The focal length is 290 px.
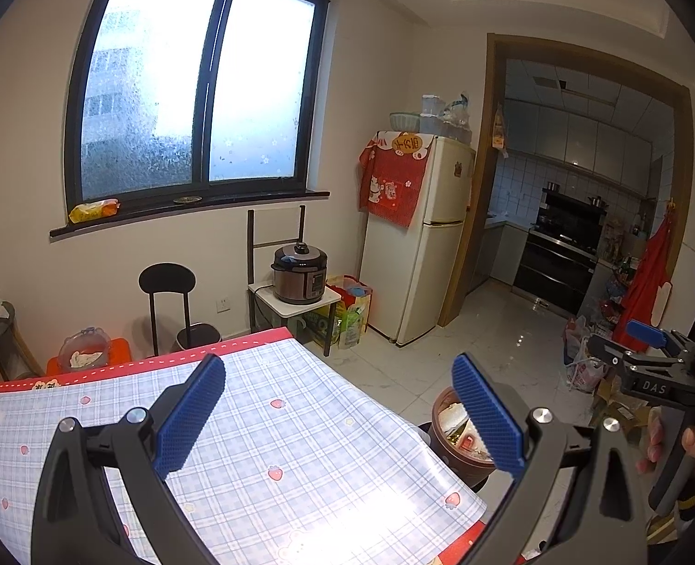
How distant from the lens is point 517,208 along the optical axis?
10.417 ft

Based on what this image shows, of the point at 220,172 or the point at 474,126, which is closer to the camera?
the point at 220,172

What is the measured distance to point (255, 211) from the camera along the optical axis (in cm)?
145.5

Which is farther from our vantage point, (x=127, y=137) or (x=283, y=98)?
(x=283, y=98)

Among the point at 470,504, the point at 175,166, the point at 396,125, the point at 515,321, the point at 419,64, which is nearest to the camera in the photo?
the point at 470,504

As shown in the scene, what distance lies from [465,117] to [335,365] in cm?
175.1

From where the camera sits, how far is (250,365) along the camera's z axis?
0.61 m

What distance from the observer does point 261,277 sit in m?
1.65

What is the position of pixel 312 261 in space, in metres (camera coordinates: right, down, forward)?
(-0.168, -0.102, 1.379)

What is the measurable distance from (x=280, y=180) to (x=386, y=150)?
682 millimetres

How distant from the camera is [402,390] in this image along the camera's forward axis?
1.56 m

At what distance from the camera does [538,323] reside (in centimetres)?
243.4

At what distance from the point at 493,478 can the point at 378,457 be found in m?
1.08

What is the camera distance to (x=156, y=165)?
1.08 metres

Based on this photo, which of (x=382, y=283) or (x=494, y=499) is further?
(x=382, y=283)

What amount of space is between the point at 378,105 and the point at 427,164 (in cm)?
68.3

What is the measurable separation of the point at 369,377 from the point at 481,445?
116.4 centimetres

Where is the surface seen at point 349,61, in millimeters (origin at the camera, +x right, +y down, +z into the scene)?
(22, -1401, 1416)

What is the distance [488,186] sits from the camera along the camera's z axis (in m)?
1.84

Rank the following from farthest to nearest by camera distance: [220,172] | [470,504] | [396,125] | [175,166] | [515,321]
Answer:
[515,321], [396,125], [220,172], [175,166], [470,504]

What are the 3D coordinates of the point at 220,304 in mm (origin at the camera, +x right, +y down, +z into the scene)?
(-728, 131, 1524)

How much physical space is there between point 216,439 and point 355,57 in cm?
203.7

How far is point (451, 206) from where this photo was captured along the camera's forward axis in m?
1.63
